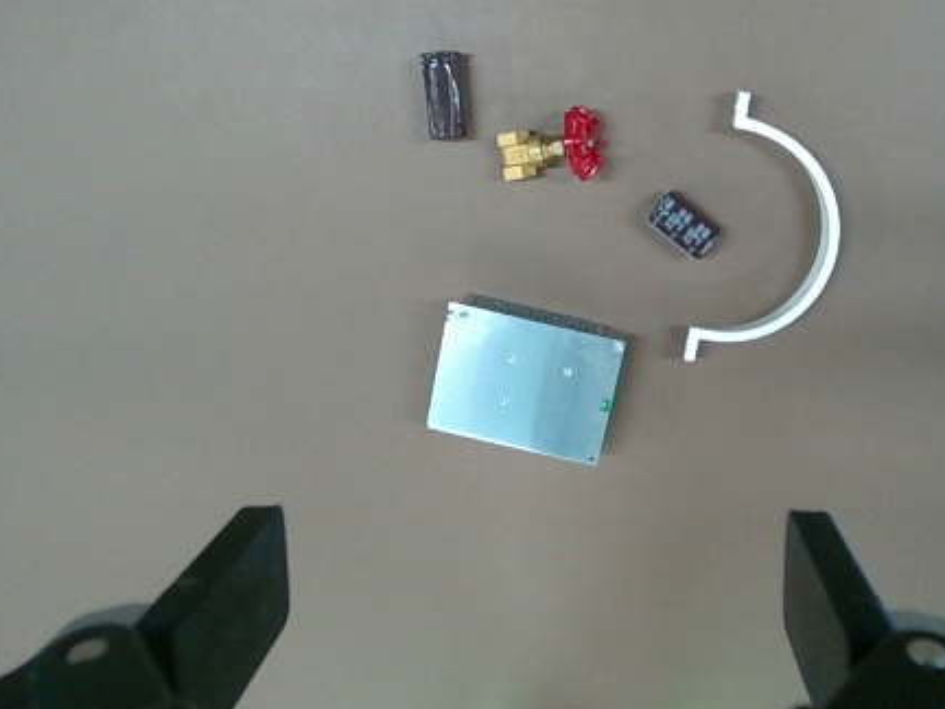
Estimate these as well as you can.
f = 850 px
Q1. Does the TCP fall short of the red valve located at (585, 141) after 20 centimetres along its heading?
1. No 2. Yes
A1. 2. Yes

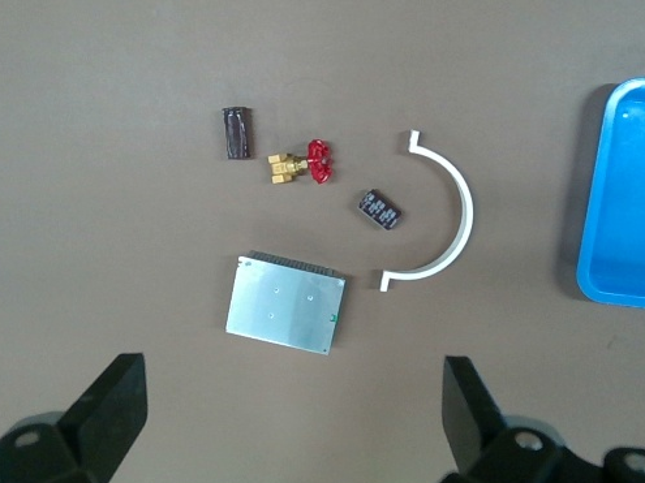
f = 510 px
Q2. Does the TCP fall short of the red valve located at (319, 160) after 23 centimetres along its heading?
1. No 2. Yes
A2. 2. Yes

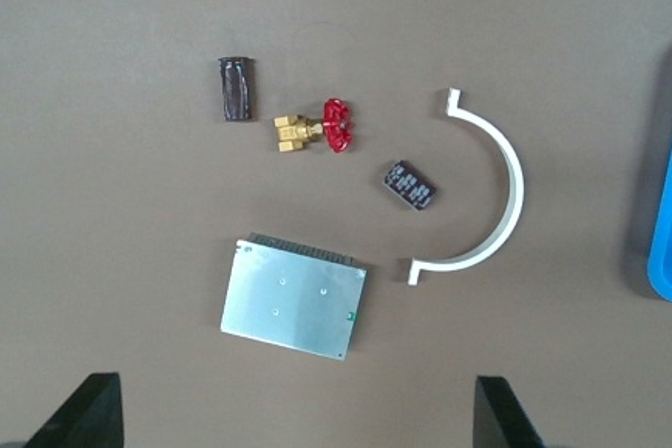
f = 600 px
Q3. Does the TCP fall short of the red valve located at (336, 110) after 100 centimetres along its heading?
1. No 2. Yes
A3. 1. No

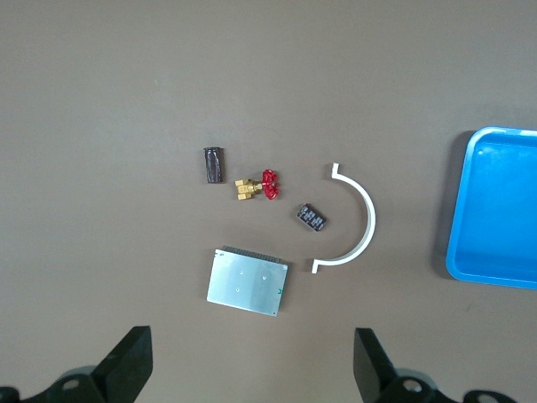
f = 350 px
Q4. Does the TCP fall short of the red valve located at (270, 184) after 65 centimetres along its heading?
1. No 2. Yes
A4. 1. No

